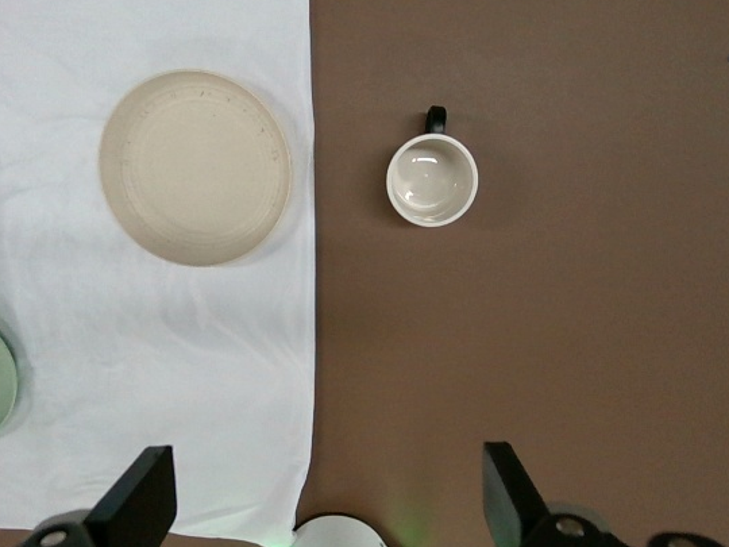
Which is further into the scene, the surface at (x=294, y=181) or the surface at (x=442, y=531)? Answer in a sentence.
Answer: The more distant is the surface at (x=442, y=531).
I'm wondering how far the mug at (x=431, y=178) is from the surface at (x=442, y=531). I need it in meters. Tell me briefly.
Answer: Looks like 0.482 m.
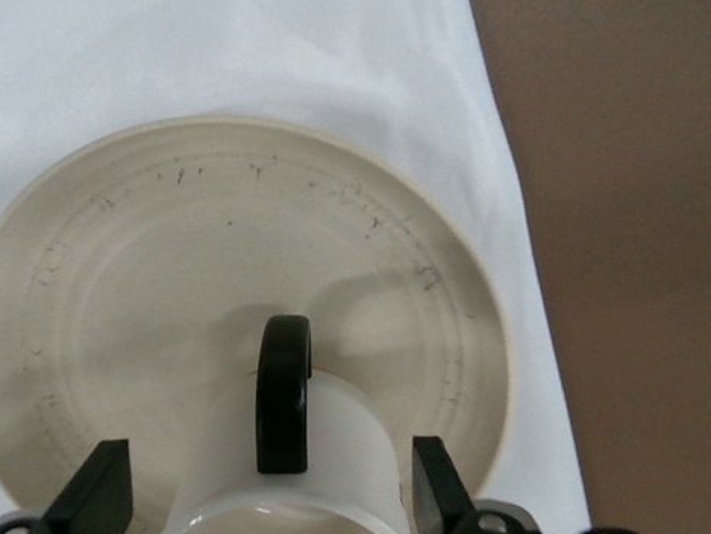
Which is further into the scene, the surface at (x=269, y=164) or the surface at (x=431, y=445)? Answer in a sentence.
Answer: The more distant is the surface at (x=269, y=164).
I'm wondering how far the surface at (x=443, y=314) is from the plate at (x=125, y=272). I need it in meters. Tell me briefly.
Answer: Looks like 0.133 m.
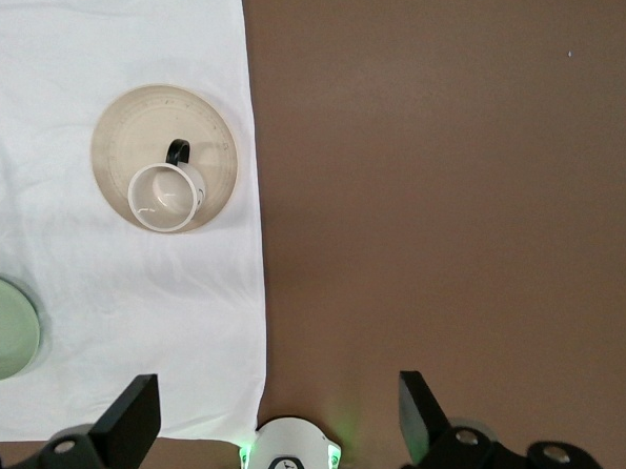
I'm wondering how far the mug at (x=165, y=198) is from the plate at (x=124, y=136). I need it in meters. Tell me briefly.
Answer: Looks like 0.110 m.
